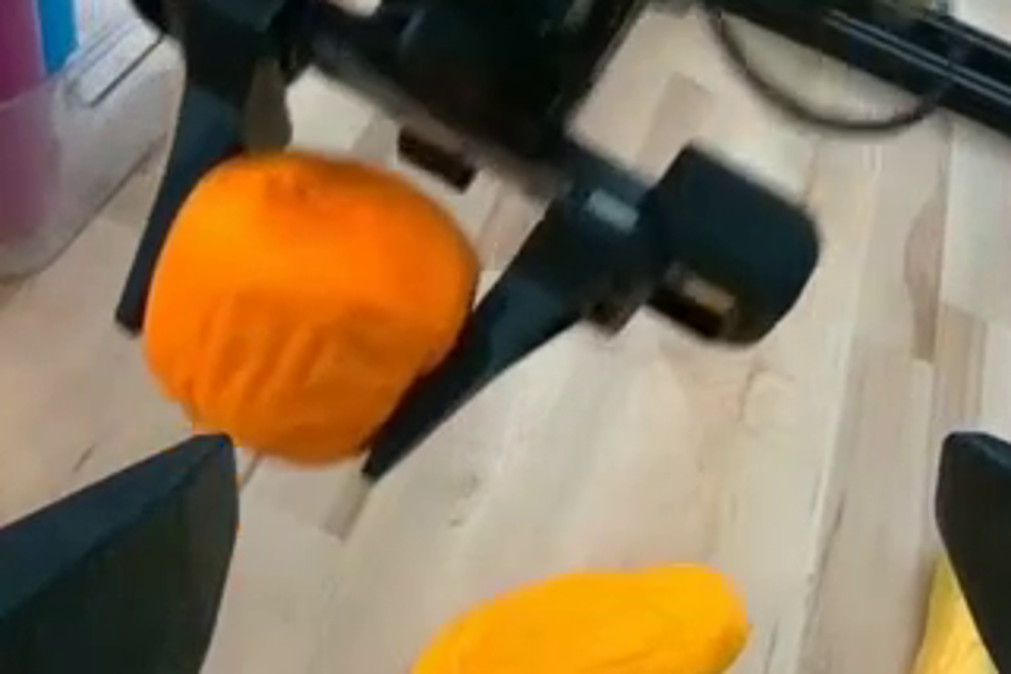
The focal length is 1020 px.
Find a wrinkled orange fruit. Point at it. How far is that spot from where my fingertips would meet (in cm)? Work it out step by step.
Where the fingertips would meet: pixel (597, 471), depth ≈ 11.0 cm
Wrinkled orange fruit: pixel (316, 272), depth ≈ 20.5 cm
Forward = object depth − fingertip depth = 20.5 − 11.0 = 9.5 cm
Right of the fingertips ≈ -4.8 cm
Down from the fingertips ≈ -2.3 cm
Straight-line distance = √(forward² + right² + down²) = √(9.5² + (-4.8)² + (-2.3)²) = 10.9 cm
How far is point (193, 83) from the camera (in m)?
0.235
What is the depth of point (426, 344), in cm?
21.8
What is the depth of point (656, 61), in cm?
60.6
